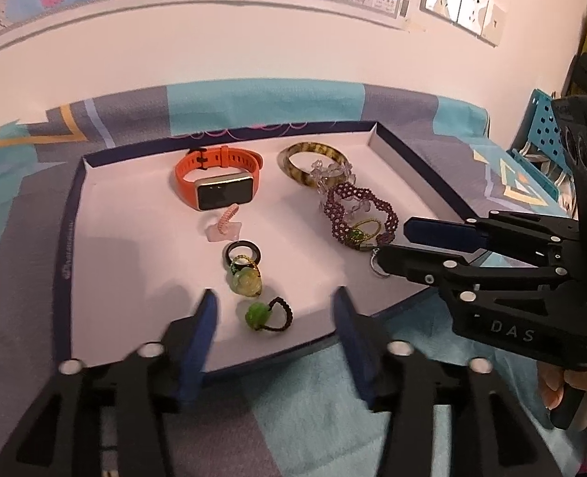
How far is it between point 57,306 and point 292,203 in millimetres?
177

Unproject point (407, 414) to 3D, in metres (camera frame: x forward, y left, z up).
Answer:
(0.054, -0.027, -0.041)

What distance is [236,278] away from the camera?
0.16m

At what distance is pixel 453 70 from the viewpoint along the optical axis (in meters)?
0.39

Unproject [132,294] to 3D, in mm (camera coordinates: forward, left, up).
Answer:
(146, 94, -34)

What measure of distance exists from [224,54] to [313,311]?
0.28m

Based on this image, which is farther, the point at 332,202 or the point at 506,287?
the point at 332,202

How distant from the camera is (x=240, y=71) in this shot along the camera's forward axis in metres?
0.28

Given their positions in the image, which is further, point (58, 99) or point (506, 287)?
point (58, 99)

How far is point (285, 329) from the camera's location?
152 mm

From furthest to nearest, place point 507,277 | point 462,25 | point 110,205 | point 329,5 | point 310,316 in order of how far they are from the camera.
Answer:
point 462,25, point 329,5, point 110,205, point 310,316, point 507,277

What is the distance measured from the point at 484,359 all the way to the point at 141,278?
175mm

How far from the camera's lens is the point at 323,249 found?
0.20 metres

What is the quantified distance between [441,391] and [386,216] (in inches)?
7.01

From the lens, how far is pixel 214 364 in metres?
0.13

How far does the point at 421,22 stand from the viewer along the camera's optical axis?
301 mm

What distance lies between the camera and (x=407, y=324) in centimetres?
16.8
